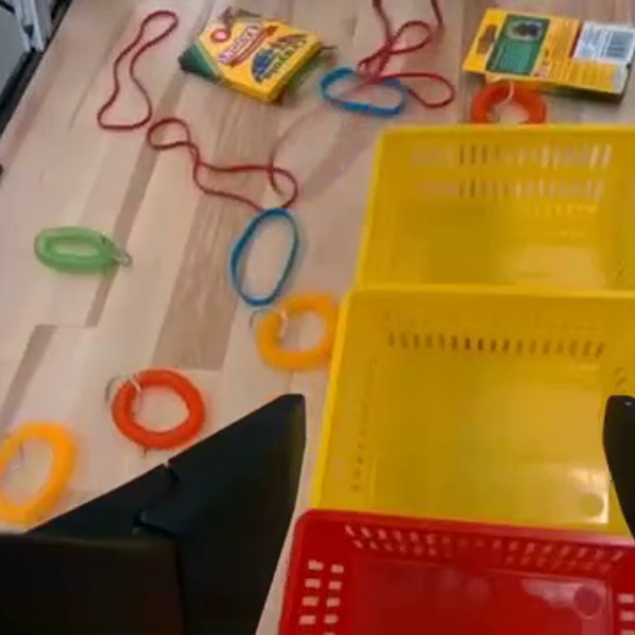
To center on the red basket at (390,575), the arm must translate left.
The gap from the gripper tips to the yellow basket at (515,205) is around 28.1 centimetres.
